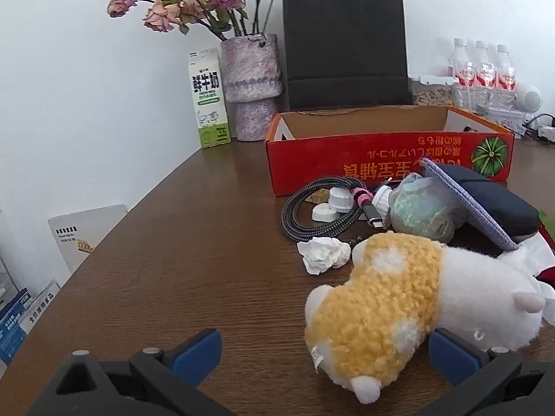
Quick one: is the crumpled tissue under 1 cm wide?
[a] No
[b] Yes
[a]
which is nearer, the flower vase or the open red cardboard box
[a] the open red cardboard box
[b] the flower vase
[a]
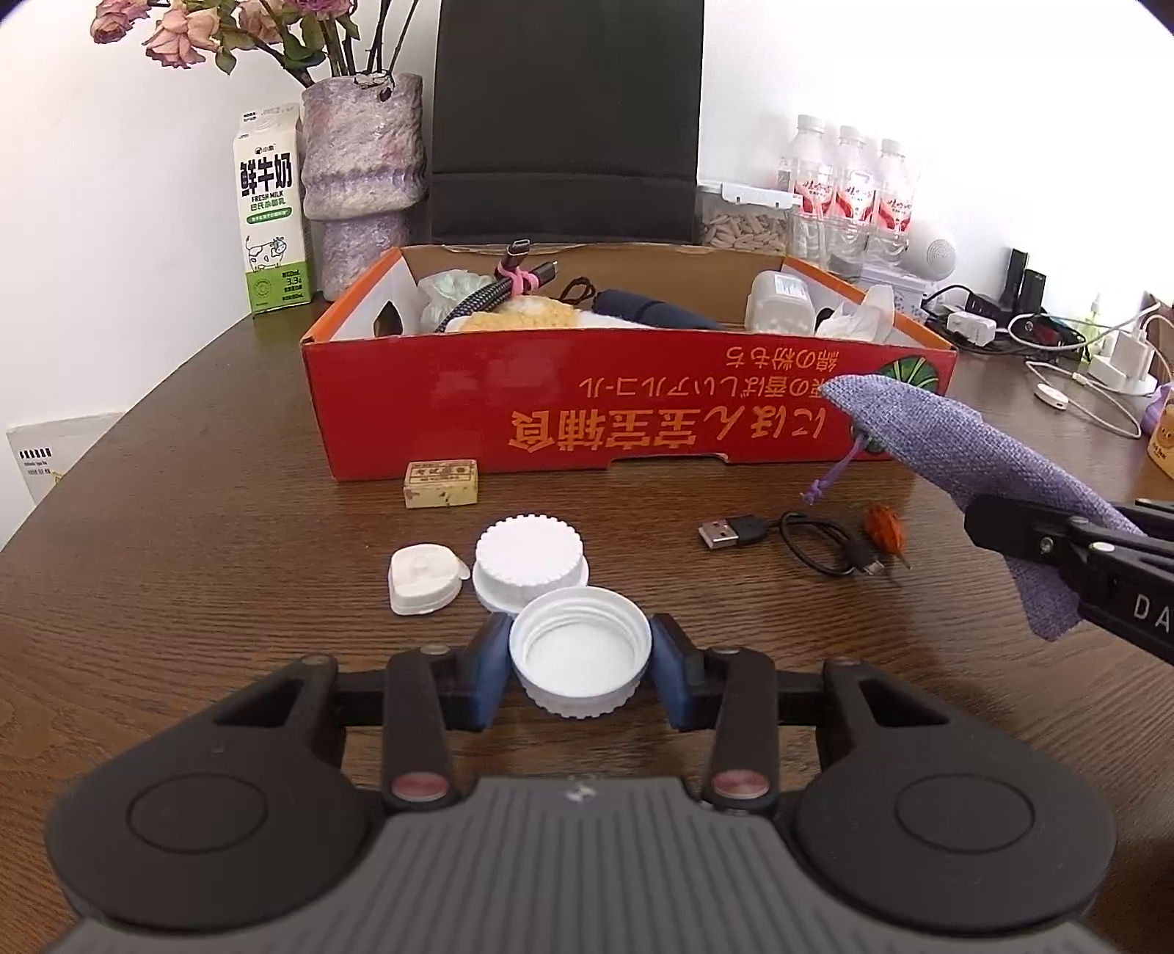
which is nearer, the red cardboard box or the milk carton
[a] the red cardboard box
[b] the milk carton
[a]
